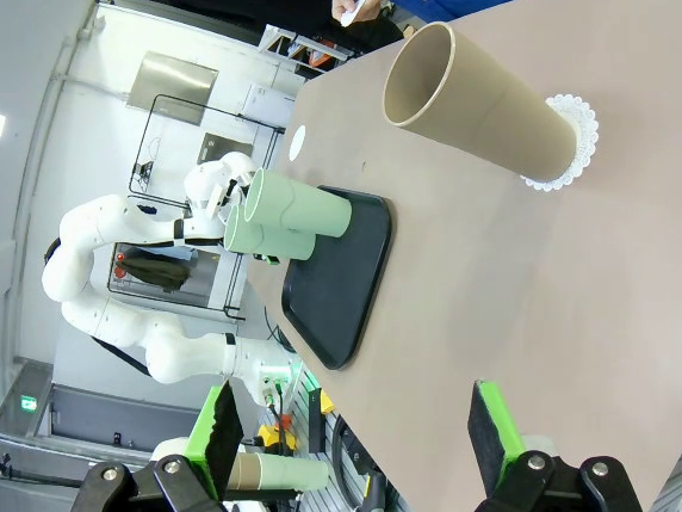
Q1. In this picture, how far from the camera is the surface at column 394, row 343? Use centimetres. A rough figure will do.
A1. 52 cm

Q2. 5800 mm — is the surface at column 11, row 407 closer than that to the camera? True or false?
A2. true

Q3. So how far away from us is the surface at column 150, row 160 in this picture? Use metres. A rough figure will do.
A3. 3.93 m

